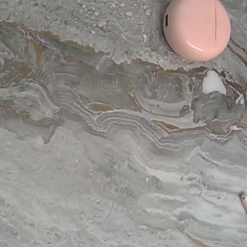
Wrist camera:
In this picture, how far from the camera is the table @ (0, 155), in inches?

~7.7in.

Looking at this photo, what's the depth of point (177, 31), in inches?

~9.6in.

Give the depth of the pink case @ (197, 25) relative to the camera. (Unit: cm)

~24.8cm.

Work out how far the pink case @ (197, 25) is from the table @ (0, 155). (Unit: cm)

~15.5cm.

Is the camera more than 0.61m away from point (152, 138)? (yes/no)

No.

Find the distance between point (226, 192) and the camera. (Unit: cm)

~27.4cm.

